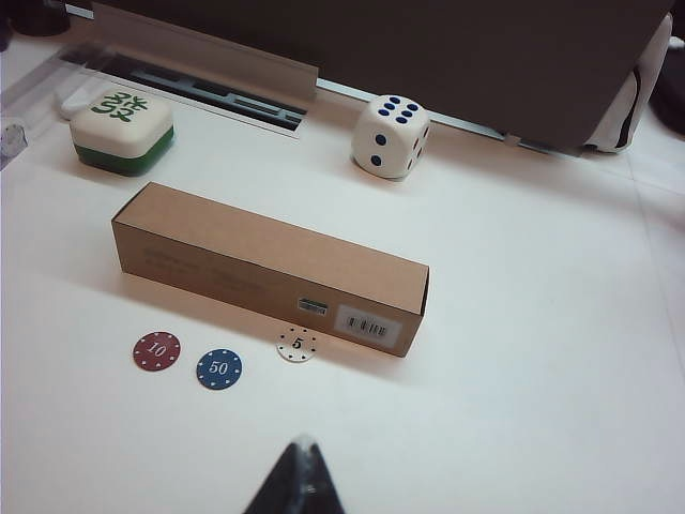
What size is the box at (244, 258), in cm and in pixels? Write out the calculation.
True span ≈ 28.9 cm
Opposite edges: (114, 219), (423, 314)
Span in the image = √((423 - 114)² + (314 - 219)²) = 323 px
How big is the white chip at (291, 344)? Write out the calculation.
True span ≈ 3.6 cm
Opposite edges: (276, 343), (315, 347)
Span in the image = √((315 - 276)² + (347 - 343)²) = 39 px
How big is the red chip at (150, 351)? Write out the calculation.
True span ≈ 3.9 cm
Opposite edges: (133, 351), (180, 351)
Span in the image = 180 - 133 = 47 px
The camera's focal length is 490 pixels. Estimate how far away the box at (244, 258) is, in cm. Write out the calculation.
Distance from the camera = focal length · true span / span in the image = 490 · 28.9 / 323 = 43.8 cm
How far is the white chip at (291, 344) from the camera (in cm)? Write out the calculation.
Distance from the camera = focal length · true span / span in the image = 490 · 3.6 / 39 = 45.2 cm
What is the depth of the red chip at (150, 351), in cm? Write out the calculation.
Distance from the camera = focal length · true span / span in the image = 490 · 3.9 / 47 = 40.7 cm
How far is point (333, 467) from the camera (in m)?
0.391
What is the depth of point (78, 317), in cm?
44.3
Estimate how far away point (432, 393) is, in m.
0.452
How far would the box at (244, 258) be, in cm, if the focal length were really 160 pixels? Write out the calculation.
Distance from the camera = focal length · true span / span in the image = 160 · 28.9 / 323 = 14.3 cm
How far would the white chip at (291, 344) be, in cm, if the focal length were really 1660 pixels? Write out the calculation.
Distance from the camera = focal length · true span / span in the image = 1660 · 3.6 / 39 = 153.2 cm
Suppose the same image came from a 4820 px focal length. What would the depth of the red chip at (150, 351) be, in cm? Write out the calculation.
Distance from the camera = focal length · true span / span in the image = 4820 · 3.9 / 47 = 400.0 cm
